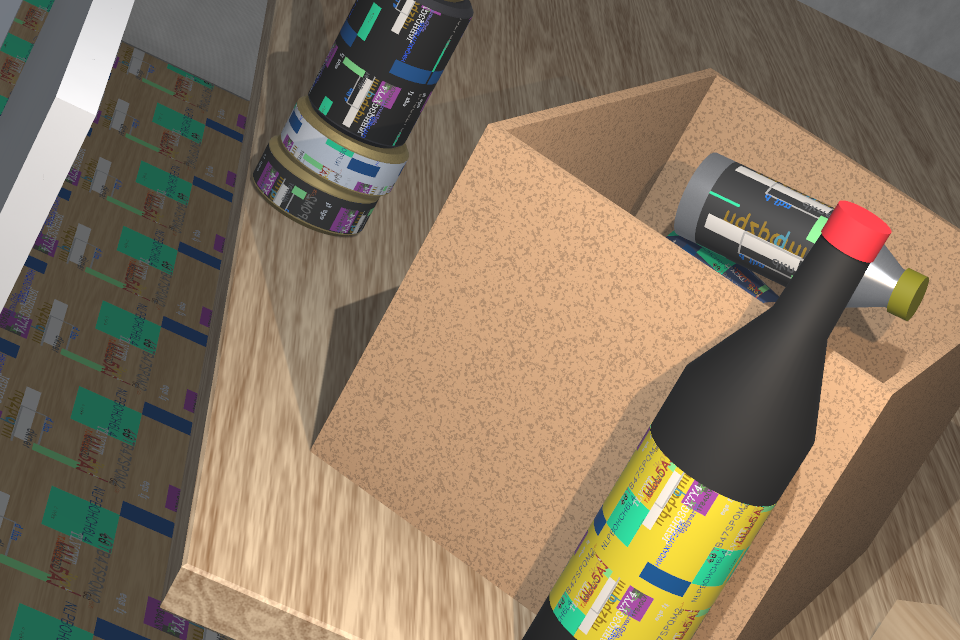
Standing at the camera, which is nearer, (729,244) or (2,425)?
(729,244)

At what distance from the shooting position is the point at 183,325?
12.134 ft

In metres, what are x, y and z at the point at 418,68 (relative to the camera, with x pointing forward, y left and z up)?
(1.739, 0.041, 0.167)

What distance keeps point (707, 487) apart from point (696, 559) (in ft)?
0.134

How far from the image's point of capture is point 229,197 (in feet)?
13.766

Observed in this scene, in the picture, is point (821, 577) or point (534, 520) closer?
point (534, 520)

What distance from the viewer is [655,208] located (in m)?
1.777

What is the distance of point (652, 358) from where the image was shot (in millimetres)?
1394

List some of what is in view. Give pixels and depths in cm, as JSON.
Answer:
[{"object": "bottle", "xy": [779, 232], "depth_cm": 160.1}]

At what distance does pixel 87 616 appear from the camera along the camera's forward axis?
2.921 metres

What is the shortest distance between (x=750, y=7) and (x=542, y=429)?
1.692m

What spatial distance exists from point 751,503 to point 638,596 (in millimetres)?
76

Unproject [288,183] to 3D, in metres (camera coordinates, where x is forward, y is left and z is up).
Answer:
(1.767, 0.129, 0.092)

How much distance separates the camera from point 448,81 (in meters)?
2.222

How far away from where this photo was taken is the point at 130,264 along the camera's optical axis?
12.433ft

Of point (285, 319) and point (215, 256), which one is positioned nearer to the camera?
point (285, 319)

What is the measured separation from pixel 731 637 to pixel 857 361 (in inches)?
15.04

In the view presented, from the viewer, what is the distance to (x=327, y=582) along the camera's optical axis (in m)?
1.364
